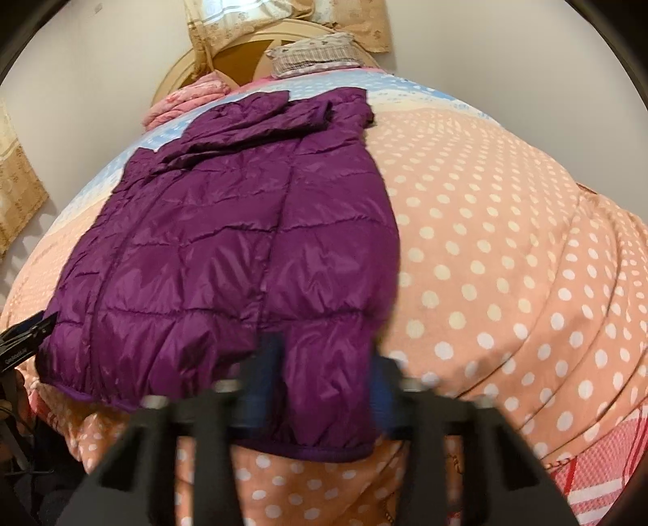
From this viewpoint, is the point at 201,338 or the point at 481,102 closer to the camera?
the point at 201,338

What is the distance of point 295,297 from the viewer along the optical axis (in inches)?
4.60

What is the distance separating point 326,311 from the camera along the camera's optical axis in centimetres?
11.0

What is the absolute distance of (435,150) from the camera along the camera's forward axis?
7.68 inches

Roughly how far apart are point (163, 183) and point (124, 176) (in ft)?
0.636

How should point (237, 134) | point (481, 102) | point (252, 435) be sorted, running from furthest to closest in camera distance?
1. point (481, 102)
2. point (237, 134)
3. point (252, 435)

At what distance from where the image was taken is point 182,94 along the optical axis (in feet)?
3.439

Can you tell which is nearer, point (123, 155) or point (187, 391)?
point (187, 391)

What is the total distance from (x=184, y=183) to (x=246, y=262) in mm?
162

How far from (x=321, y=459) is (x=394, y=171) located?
19.4cm

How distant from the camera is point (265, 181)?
195 mm

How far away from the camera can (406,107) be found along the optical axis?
31.4 cm

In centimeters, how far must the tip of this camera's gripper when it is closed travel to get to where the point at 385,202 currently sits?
9.6

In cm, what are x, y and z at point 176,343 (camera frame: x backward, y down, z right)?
(-10.4, 3.2, -6.7)

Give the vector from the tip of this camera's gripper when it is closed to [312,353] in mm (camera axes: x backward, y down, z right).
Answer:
(28, -4, -3)

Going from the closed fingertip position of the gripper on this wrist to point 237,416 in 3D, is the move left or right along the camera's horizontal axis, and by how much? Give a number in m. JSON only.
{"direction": "left", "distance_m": 0.025}

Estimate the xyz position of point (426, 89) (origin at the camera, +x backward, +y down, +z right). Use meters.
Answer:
(-0.455, -0.474, 0.277)

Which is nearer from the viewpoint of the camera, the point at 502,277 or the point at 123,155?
the point at 502,277

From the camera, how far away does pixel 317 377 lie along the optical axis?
9.6 centimetres

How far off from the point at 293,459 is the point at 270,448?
0.046 ft

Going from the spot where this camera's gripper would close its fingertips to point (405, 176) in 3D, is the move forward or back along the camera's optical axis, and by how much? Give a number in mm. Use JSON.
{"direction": "forward", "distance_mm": 43}

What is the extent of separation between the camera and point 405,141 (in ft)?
0.723

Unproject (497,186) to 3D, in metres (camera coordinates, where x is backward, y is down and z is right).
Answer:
(-0.147, -0.070, 0.140)

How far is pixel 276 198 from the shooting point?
17.1 centimetres

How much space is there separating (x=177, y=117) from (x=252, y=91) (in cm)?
53.7

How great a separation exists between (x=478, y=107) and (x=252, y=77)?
159.7 centimetres

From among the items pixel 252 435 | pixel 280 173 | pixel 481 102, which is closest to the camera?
pixel 252 435
